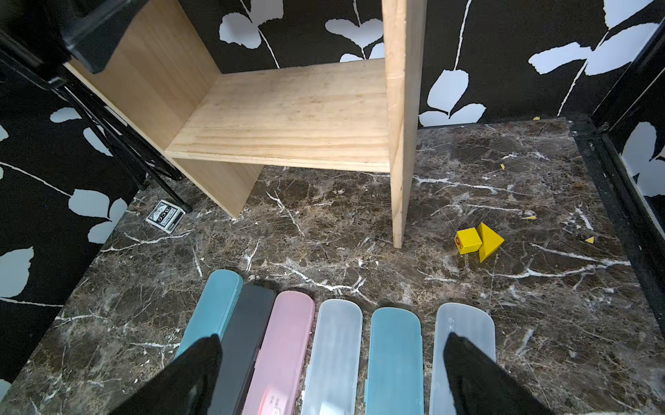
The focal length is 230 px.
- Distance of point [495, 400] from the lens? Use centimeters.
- Maybe 6.5 cm.
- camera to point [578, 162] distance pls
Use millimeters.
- That's 429 mm.
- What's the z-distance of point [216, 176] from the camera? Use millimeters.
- It's 490 mm away.
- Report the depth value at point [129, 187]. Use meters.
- 0.731 m from the camera.
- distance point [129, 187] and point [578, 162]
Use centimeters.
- Somewhere around 112.9 cm.
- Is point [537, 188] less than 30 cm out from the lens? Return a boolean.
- False
